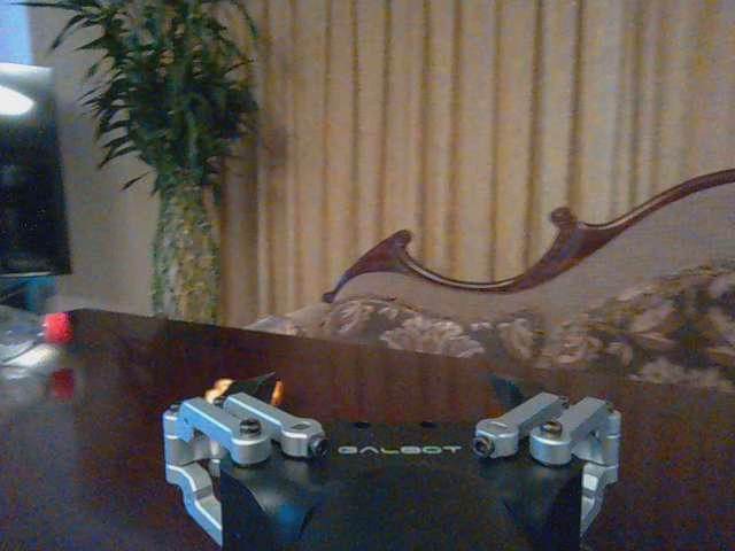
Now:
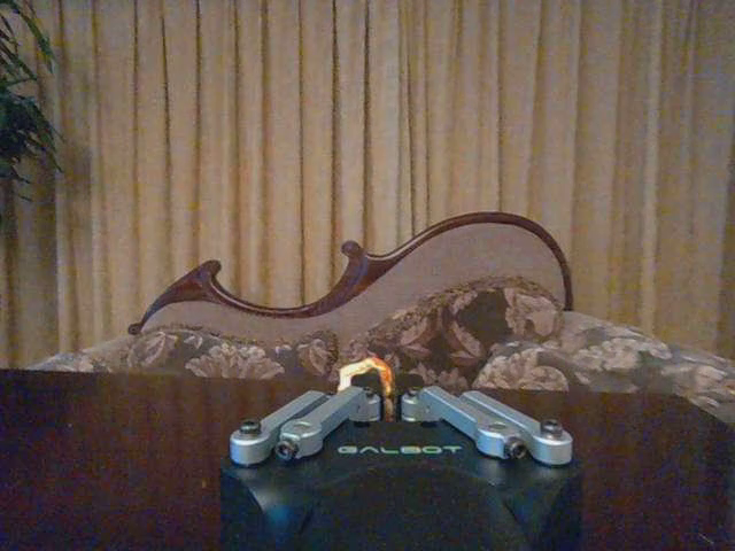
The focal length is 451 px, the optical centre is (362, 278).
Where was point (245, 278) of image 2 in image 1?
[431, 250]
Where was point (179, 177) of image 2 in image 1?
[367, 148]
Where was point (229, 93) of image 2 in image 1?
[419, 56]
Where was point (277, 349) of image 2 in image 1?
[474, 326]
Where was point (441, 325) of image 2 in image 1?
[694, 311]
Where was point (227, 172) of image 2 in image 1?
[416, 140]
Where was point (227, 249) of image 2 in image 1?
[414, 220]
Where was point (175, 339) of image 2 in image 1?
[369, 309]
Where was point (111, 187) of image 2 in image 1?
[305, 162]
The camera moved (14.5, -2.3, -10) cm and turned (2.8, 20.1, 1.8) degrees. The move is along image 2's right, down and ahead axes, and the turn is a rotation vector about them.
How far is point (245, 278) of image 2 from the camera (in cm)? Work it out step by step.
In image 1: (431, 250)
Lens distortion: small
Corrected for the turn = (431, 250) rotated by (-2.8, -20.1, -1.8) degrees = (270, 273)
Parallax in x = 270 - 245 = 25 px
Pixels from centre = 270 - 362 = -92 px
Depth = (focal length × move right - pixels from centre × move ahead) / parallax = (451 × 14.5 - (-92) × (-10)) / 25 = (6539.5 - 920) / 25 = 5619.5 / 25 = 224.8 cm
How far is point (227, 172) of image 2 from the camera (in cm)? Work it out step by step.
In image 1: (416, 140)
Lens distortion: small
Corrected for the turn = (416, 140) rotated by (-2.8, -20.1, -1.8) degrees = (252, 162)
Parallax in x = 252 - 227 = 25 px
Pixels from centre = 252 - 362 = -110 px
Depth = (focal length × move right - pixels from centre × move ahead) / parallax = (451 × 14.5 - (-110) × (-10)) / 25 = (6539.5 - 1100) / 25 = 5439.5 / 25 = 217.6 cm
